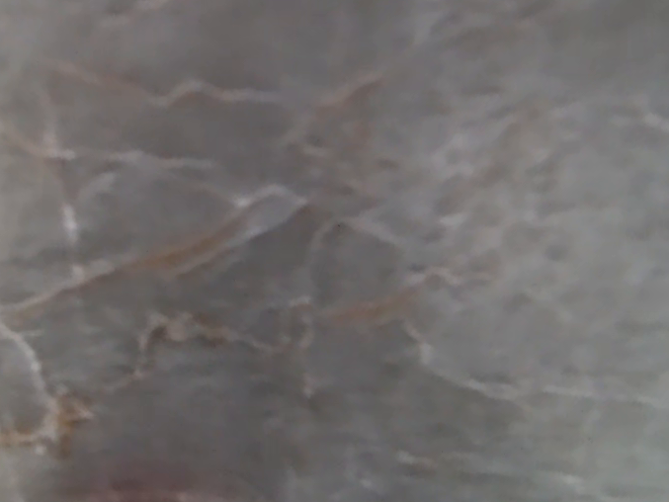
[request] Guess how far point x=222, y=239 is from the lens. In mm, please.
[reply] 66 mm.
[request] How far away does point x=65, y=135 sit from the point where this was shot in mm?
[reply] 56 mm.
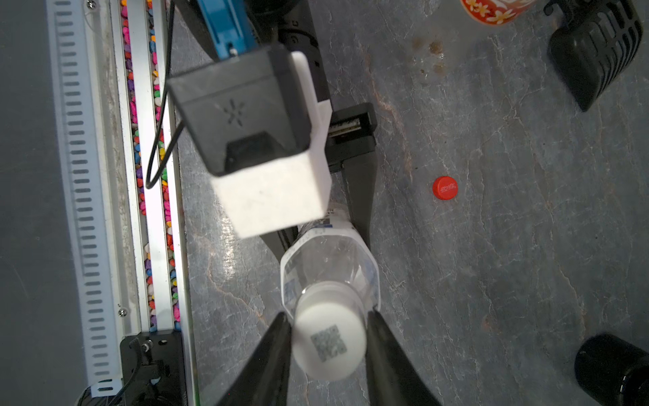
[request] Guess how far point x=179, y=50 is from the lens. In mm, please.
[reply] 280 mm.
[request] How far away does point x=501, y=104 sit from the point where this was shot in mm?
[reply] 309 mm.
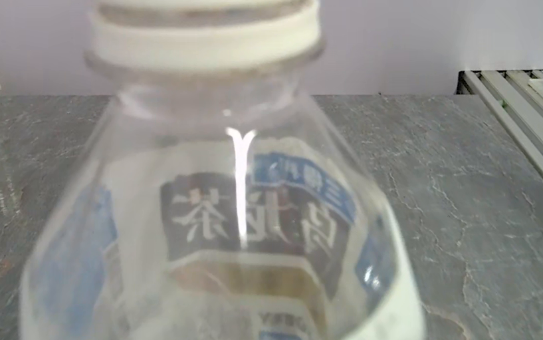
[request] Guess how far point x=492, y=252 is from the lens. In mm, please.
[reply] 325 mm.
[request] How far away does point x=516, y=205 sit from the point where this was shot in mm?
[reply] 367 mm.
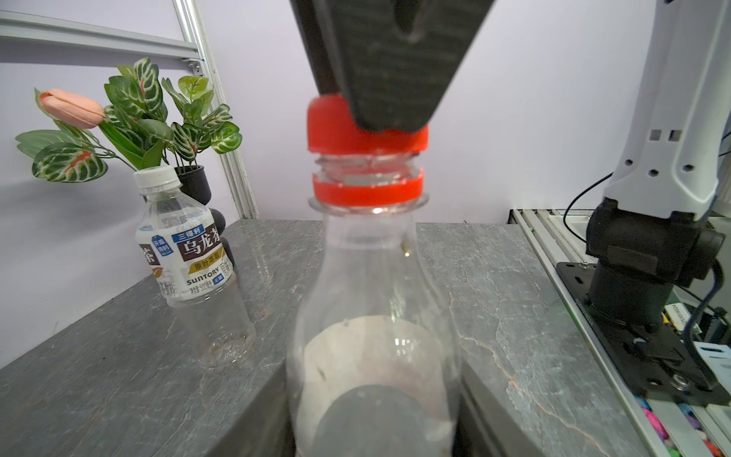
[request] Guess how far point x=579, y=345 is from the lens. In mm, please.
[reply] 278 mm.
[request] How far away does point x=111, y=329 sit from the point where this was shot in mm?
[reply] 373 mm.
